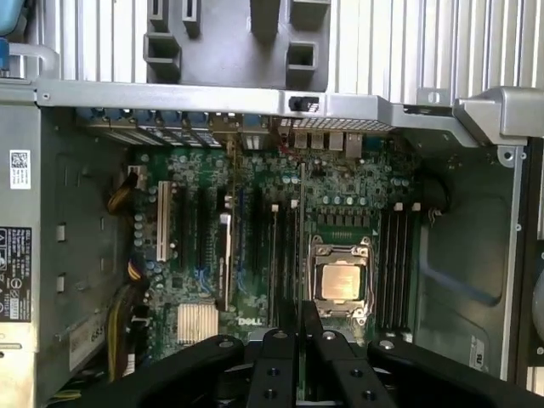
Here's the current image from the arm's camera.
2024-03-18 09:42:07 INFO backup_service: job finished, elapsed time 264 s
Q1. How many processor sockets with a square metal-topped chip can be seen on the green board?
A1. Just one

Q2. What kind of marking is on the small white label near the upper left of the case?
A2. It has a square black-and-white code printed on it.

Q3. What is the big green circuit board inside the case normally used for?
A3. Connecting a computer's parts together

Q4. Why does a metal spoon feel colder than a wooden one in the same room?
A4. Metal conducts heat away from your hand faster than wood does.

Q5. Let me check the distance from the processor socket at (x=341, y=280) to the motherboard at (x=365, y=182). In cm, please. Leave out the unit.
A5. 11.4

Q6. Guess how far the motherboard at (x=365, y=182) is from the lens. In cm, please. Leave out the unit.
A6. 37.7

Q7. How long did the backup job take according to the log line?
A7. 264 s

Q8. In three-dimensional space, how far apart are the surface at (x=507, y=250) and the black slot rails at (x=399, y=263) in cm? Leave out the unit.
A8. 15.1

